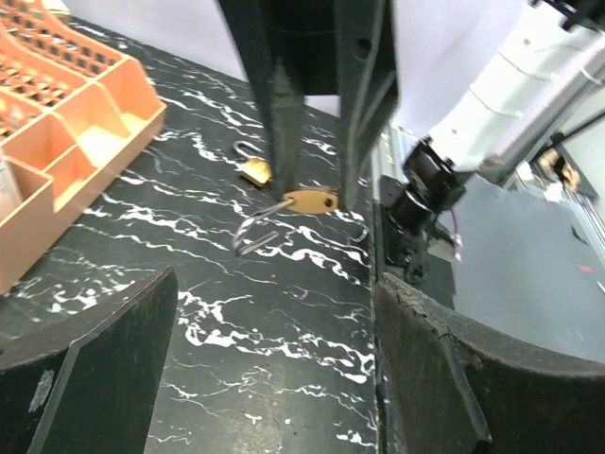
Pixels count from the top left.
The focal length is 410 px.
Q: depth from camera for the surface at (494,402)
In cm, please.
A: 6.8
Q: If you measured straight from the surface at (25,261) to the surface at (345,166) with a ruler, what would you get in cm?
A: 34.1
Q: I'd like the distance from the camera to the surface at (39,99). In cm, please.
A: 52.2
Q: What is the depth value of the surface at (25,261) in cm?
A: 37.7
Q: Is the surface at (272,48) nearer the camera than the surface at (415,165) is? Yes or no?
A: yes
Q: Which has more distance from the camera: the surface at (486,338) or the surface at (345,166)?
A: surface at (345,166)
Q: How far is the surface at (486,338) away from the surface at (272,48) in cm?
A: 16.6
